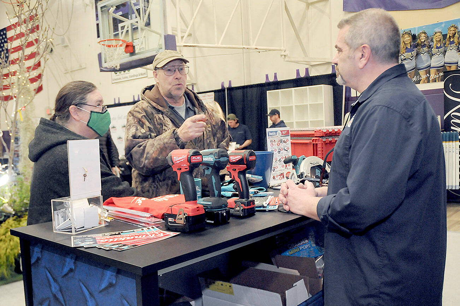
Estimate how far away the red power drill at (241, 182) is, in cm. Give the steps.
Edge pixels: (242, 150), (242, 217)
True span ≈ 26.9 cm
Apparent span = 217 - 150 = 67 px
Focal length ≈ 380 px
Distance = focal length · true span / apparent span = 380 · 26.9 / 67 = 152.6 cm
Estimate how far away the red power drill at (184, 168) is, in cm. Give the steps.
Edge pixels: (185, 149), (184, 233)
True span ≈ 30.0 cm
Apparent span = √((185 - 184)² + (233 - 149)²) = 84 px
Distance = focal length · true span / apparent span = 380 · 30.0 / 84 = 135.7 cm
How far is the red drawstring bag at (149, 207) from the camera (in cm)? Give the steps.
Edge pixels: (103, 204), (184, 201)
True span ≈ 32.9 cm
Apparent span = √((184 - 103)² + (204 - 201)²) = 81 px
Distance = focal length · true span / apparent span = 380 · 32.9 / 81 = 154.3 cm
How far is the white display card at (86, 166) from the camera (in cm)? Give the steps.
Edge pixels: (82, 139), (86, 198)
True span ≈ 22.0 cm
Apparent span = √((86 - 82)² + (198 - 139)²) = 59 px
Distance = focal length · true span / apparent span = 380 · 22.0 / 59 = 141.7 cm
